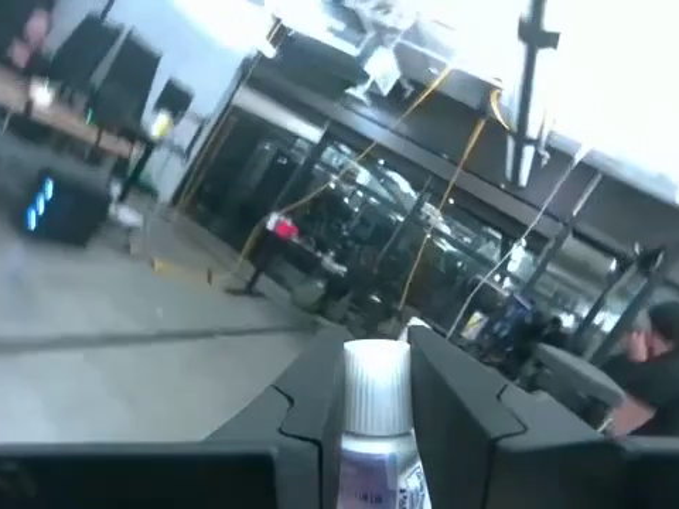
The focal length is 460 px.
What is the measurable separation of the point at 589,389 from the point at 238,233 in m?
4.93

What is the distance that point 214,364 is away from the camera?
301.4cm

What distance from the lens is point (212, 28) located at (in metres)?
4.57

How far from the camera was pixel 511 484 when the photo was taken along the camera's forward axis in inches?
2.32

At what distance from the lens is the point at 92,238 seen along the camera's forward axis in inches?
142.23

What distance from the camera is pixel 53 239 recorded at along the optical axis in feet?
10.44

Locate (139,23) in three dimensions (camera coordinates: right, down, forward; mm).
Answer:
(-1855, -2141, 4208)

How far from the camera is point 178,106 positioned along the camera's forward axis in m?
4.38

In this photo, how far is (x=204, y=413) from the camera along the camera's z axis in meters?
2.45

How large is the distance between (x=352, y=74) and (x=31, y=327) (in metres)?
3.75

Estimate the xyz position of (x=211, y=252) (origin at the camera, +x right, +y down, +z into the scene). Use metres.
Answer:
(-1.408, -0.023, 5.020)

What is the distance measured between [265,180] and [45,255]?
2.43 meters

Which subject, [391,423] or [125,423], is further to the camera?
[125,423]

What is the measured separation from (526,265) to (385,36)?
228.1 cm

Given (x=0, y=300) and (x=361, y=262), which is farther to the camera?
(x=361, y=262)

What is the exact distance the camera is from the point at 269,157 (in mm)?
5005

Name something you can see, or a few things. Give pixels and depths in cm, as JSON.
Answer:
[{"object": "small white tube", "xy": [374, 410], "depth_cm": 9.2}]

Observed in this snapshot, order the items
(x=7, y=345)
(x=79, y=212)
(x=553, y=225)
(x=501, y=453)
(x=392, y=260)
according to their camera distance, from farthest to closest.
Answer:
1. (x=392, y=260)
2. (x=553, y=225)
3. (x=79, y=212)
4. (x=7, y=345)
5. (x=501, y=453)
